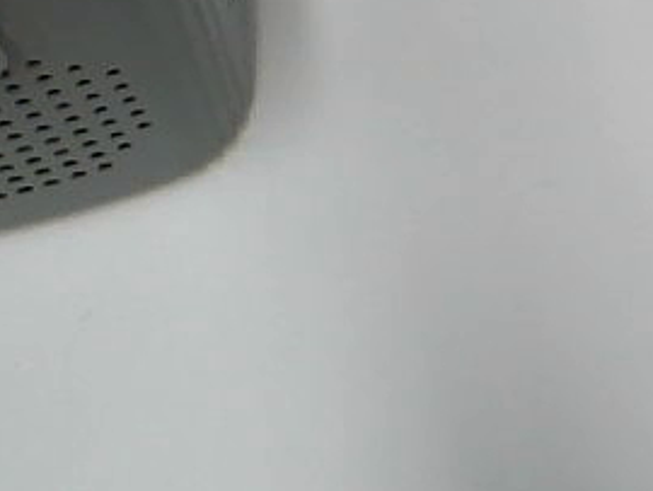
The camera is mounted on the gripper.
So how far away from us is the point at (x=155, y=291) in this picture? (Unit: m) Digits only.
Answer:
0.470
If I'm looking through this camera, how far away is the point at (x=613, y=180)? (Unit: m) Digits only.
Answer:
0.459
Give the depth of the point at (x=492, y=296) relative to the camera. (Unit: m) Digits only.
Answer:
0.450
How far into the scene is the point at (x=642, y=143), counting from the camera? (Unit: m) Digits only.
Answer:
0.463
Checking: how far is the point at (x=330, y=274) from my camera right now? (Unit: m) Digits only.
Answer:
0.462
